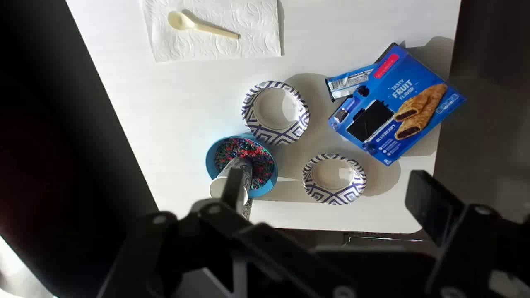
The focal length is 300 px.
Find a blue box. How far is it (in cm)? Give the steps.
Position in the image: (393, 105)
Endpoints: (363, 149), (430, 70)
Size in pixels = √((430 − 363)² + (149 − 70)²) = 104 px
Actual size ≈ 19.1 cm
Depth = focal length × actual size / size in pixels = 300 × 19.1 / 104 = 55.1 cm
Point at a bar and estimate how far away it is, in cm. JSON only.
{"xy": [350, 82], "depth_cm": 59.1}
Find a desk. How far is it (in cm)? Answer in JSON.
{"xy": [186, 111], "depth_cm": 73.3}
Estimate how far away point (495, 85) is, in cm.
124.1
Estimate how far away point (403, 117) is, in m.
0.59
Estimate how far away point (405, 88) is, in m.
0.56
